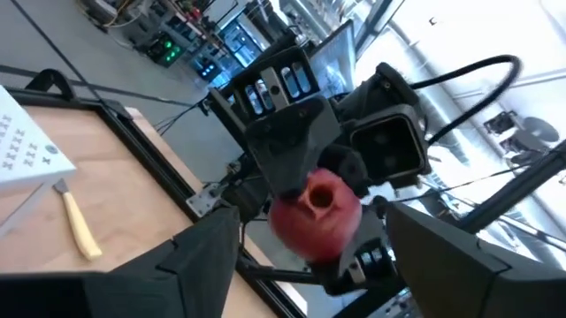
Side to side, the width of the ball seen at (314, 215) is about 4 centimeters.
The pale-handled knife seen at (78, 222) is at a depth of 38 centimeters.
